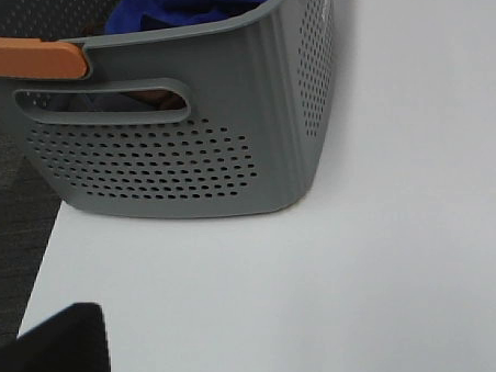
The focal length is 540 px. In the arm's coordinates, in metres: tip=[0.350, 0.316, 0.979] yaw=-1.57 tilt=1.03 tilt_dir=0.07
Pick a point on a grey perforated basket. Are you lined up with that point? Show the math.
Grey perforated basket: at (192, 144)
Where the gripper would land if it went straight down: below the image
Offset right in the image: about -0.106 m
Offset up in the image: about 0.218 m
Image right, in the arm's axes = (cos(yaw), sin(yaw)) = (cos(-1.57), sin(-1.57)) = (0.001, -1.000)
Image up, in the arm's axes = (-sin(yaw), cos(yaw)) = (1.000, 0.001)
Move = offset right * image right + offset up * image up = -0.106 * (0.001, -1.000) + 0.218 * (1.000, 0.001) = (0.218, 0.106) m
Goal = tip + move = (0.350, 0.316) + (0.218, 0.106) = (0.568, 0.422) m
Distance to move = sqrt(0.218^2 + 0.106^2) = 0.242 m
Lined up (within 0.02 m)? 0.242 >= 0.02, so no
